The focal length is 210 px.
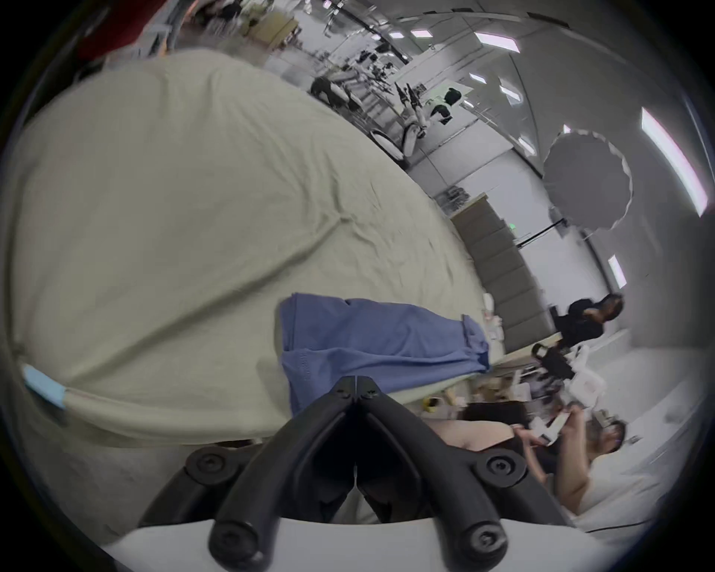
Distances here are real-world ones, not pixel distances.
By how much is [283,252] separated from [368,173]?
0.498 m

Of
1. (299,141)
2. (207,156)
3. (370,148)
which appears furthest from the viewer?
(370,148)

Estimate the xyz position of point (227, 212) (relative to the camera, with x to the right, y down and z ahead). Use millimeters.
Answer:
(-140, -81, 191)

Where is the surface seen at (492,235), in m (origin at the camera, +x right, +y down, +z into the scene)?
(0.964, -0.367, 1.297)

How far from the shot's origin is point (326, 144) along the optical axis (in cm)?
48.1

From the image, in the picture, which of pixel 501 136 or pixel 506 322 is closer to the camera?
pixel 506 322

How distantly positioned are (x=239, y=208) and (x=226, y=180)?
0.162 ft

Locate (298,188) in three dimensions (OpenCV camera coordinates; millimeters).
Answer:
(-93, -155, 300)

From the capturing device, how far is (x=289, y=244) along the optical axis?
235 mm

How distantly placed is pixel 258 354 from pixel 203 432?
78 millimetres

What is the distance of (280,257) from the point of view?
0.217 metres

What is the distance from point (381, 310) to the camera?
27.6cm

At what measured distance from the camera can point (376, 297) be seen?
0.315m

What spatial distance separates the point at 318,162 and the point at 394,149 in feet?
8.597

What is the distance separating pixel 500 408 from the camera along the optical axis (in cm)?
101.5

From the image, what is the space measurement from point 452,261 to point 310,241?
0.777 meters

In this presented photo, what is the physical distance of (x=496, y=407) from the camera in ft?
3.443

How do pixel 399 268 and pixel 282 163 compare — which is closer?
pixel 282 163

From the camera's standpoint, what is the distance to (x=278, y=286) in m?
0.201

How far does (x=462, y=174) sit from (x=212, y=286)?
3427 mm

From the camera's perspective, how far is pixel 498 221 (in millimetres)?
1278

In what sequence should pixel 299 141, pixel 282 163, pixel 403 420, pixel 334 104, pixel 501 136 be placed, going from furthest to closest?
pixel 334 104 → pixel 501 136 → pixel 299 141 → pixel 282 163 → pixel 403 420

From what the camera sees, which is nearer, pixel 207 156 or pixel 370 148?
pixel 207 156
